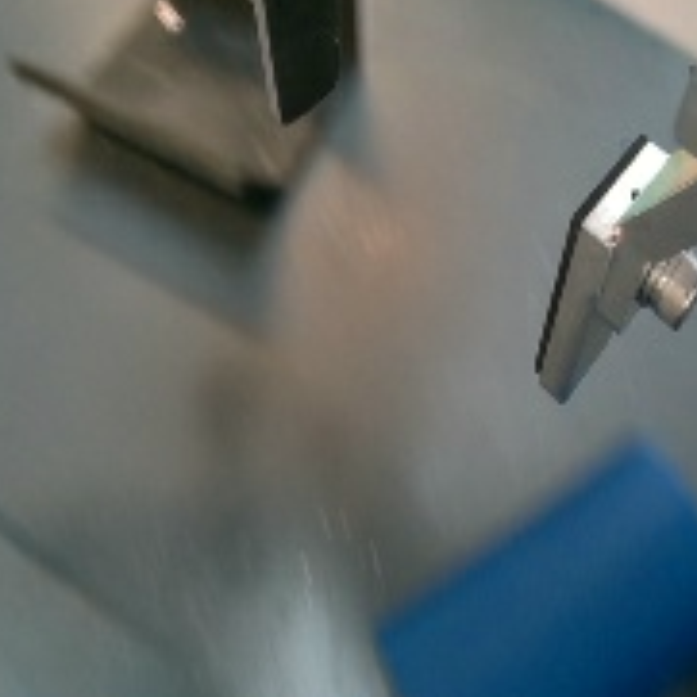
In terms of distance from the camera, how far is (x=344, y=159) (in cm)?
28.5

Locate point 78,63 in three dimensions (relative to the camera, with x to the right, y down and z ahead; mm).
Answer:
(-142, -113, 324)

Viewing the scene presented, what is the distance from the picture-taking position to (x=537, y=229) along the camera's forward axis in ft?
0.86

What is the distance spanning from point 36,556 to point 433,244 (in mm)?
177

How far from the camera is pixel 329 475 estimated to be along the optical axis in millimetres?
224

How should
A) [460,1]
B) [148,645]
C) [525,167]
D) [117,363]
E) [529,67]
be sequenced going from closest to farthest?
[148,645] → [117,363] → [525,167] → [529,67] → [460,1]

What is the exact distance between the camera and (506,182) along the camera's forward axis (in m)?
0.27

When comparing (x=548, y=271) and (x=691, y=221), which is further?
(x=548, y=271)

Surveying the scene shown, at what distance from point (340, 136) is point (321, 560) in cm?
15.5

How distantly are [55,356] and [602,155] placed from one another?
0.25 metres

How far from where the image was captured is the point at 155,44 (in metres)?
0.32

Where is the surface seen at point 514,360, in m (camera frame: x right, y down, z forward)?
(0.067, 0.003, 0.238)

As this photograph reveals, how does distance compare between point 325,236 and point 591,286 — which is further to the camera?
point 325,236

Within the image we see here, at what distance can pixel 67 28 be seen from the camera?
0.34 metres

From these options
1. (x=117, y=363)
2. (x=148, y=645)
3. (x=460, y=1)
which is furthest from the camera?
(x=460, y=1)

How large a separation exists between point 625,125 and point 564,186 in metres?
0.05

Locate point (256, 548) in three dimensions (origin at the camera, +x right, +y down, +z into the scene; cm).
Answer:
(-3.2, 5.3, 21.6)

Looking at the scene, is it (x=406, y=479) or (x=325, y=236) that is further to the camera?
(x=325, y=236)

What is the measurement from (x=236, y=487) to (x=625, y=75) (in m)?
0.24

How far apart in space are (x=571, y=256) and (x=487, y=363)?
12.5 centimetres

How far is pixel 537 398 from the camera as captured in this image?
23.0 cm

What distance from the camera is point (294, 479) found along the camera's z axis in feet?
0.74

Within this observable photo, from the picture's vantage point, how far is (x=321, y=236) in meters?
0.27
